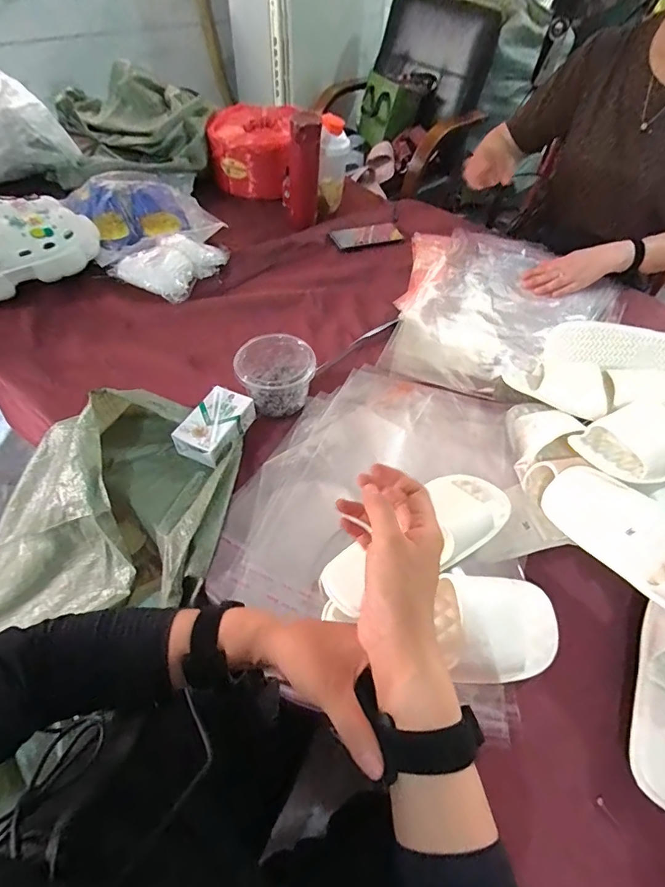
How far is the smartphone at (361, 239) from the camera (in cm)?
95.7
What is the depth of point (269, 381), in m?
0.62
